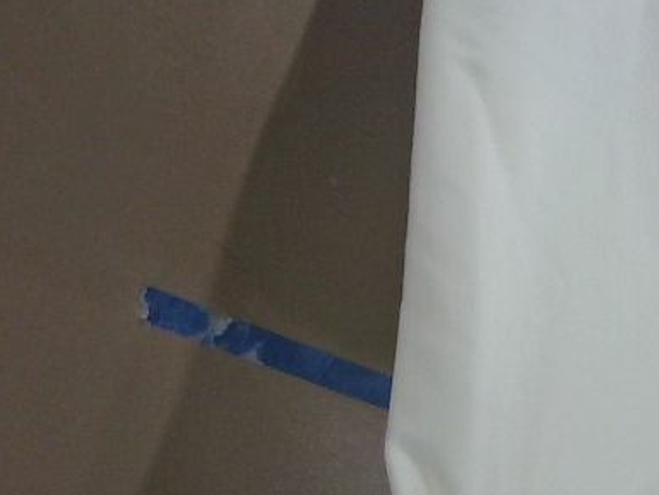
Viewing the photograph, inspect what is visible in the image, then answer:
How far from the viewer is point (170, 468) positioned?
24.1 cm

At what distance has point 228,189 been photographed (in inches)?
9.11

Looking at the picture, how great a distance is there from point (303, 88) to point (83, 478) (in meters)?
0.130

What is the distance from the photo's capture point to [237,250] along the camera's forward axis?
0.769ft

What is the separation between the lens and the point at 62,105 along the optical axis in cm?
22.2

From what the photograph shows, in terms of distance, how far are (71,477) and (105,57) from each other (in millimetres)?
120

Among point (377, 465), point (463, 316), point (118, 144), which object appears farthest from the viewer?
point (377, 465)

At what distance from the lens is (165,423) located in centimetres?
23.8

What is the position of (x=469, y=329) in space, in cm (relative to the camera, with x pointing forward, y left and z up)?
(19.8, -3.5, -2.1)

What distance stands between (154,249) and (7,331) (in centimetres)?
4.6

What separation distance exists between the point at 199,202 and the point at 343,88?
0.053 metres

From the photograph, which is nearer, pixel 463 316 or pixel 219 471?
pixel 463 316

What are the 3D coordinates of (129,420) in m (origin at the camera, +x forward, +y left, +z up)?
(0.237, 0.058, -0.050)

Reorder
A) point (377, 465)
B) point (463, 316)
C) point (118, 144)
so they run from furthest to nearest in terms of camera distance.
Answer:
1. point (377, 465)
2. point (118, 144)
3. point (463, 316)

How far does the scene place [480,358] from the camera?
0.198 meters

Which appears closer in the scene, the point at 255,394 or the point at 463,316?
the point at 463,316

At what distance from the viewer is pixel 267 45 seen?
0.227 metres

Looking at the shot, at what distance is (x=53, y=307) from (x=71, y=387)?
0.079 ft

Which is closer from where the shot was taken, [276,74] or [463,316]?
[463,316]

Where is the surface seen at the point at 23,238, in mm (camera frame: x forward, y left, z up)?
(225, 84, 2)

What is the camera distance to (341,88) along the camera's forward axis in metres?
0.231

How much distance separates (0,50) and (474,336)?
0.147 meters

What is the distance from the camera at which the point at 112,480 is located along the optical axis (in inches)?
9.41
